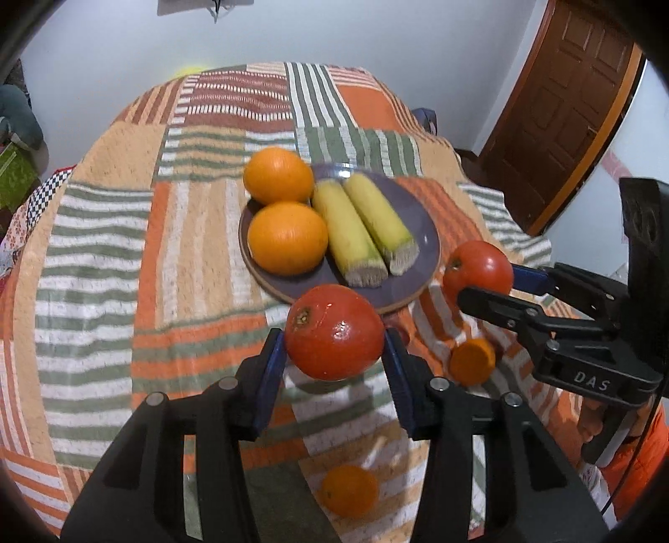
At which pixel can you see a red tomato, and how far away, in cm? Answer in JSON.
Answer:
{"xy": [335, 332], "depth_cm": 10.0}

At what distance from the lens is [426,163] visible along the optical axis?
420 mm

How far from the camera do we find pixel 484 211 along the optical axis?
0.322 meters

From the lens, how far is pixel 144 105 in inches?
9.80

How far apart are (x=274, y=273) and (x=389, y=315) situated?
0.098 m

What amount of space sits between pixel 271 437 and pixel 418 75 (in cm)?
168.7

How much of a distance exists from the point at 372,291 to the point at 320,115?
0.332 m

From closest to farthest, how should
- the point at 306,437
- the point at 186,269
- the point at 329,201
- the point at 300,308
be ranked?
the point at 300,308 → the point at 306,437 → the point at 186,269 → the point at 329,201

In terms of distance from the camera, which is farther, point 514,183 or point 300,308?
point 514,183

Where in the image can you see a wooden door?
(560, 109)

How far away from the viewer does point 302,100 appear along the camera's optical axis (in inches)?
15.40

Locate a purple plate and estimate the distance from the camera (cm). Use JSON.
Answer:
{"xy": [422, 234], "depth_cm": 24.8}

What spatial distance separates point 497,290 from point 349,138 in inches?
12.96

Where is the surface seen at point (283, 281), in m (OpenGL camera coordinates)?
(-0.040, -0.009, -0.196)

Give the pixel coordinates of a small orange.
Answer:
(350, 491)

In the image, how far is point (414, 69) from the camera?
3.581ft

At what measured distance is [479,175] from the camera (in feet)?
5.811

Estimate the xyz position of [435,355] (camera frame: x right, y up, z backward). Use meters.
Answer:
(0.078, -0.067, -0.183)

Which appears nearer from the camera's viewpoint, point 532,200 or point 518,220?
point 532,200

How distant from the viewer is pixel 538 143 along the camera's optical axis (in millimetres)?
1260

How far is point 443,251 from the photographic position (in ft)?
0.822
